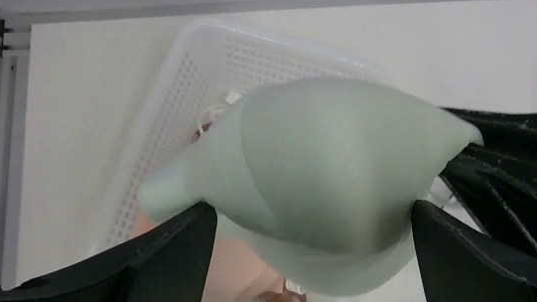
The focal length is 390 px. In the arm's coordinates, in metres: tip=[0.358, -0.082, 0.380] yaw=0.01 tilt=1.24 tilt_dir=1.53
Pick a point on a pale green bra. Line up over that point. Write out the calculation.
Pale green bra: pixel (325, 180)
Going straight down, the gripper lands at: (312, 210)
Offset right in the picture ≈ 0.003 m
Offset up in the picture ≈ 0.008 m
Picture right, in the arm's axes = (cos(yaw), sin(yaw)) = (cos(0.01), sin(0.01)) = (1.000, 0.010)
Picture up, in the arm's axes = (-sin(yaw), cos(yaw)) = (-0.010, 1.000)
Move = offset right × picture right + offset up × picture up = 0.003 × (1.000, 0.010) + 0.008 × (-0.010, 1.000) = (0.003, 0.008) m
Goal = tip + move = (0.358, -0.082) + (0.003, 0.008) = (0.361, -0.074) m
Length of the move = √(0.003² + 0.008²) = 0.009 m
Lined up before the move (within 0.02 m)? 0.009 < 0.02, so yes
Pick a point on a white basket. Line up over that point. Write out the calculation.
White basket: pixel (177, 120)
Going straight down, the gripper lands at: (312, 210)
Offset right in the picture ≈ -0.133 m
Offset up in the picture ≈ 0.181 m
Picture right, in the arm's axes = (cos(yaw), sin(yaw)) = (cos(0.01), sin(0.01)) = (1.000, 0.010)
Picture up, in the arm's axes = (-sin(yaw), cos(yaw)) = (-0.010, 1.000)
Move = offset right × picture right + offset up × picture up = -0.133 × (1.000, 0.010) + 0.181 × (-0.010, 1.000) = (-0.135, 0.180) m
Goal = tip + move = (0.358, -0.082) + (-0.135, 0.180) = (0.223, 0.098) m
Length of the move = √((-0.135)² + 0.180²) = 0.225 m
Lined up before the move (within 0.02 m)? 0.225 ≥ 0.02, so no
